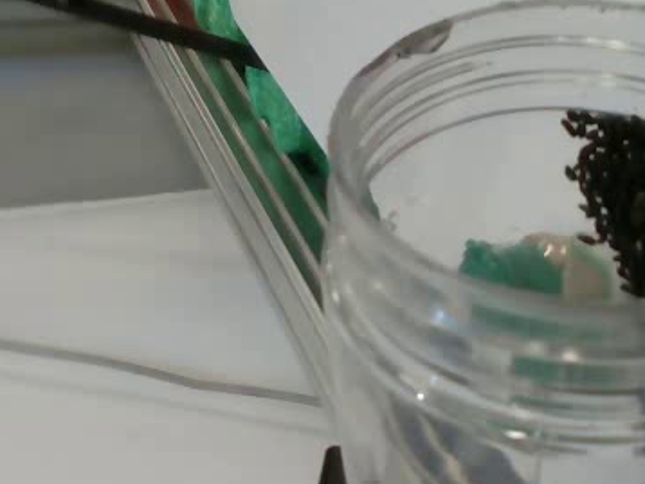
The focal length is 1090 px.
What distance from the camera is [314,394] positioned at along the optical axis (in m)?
0.833

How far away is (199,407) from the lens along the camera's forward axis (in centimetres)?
81.4

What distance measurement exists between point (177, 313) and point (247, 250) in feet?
0.290

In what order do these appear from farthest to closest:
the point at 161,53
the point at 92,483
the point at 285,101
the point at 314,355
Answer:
the point at 161,53 > the point at 285,101 > the point at 314,355 > the point at 92,483

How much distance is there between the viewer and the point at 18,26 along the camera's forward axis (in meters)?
1.164

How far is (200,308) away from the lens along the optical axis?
895mm

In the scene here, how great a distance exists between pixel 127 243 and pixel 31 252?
3.16 inches

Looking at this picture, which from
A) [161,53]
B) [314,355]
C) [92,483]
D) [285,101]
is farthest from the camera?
[161,53]

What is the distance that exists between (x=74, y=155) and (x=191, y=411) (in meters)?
0.331

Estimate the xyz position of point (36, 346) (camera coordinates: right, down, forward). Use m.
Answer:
(-0.219, 0.080, 0.832)

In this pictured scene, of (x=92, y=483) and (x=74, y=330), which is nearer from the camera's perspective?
(x=92, y=483)

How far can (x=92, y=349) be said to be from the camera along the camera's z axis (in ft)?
2.754

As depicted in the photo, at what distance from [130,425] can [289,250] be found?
0.185m

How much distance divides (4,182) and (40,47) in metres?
0.230

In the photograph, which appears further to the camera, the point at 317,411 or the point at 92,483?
the point at 317,411

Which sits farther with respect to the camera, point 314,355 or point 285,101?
point 285,101

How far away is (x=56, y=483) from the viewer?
2.427ft

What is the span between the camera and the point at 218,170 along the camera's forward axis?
3.198 feet

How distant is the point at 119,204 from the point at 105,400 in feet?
0.784

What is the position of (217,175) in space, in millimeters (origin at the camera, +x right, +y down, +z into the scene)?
(-94, -59, 974)

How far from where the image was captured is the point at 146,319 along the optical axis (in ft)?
2.871

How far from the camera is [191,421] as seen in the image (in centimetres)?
80.1

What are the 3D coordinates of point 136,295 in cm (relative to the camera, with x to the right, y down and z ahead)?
(-15.4, 4.5, 89.5)
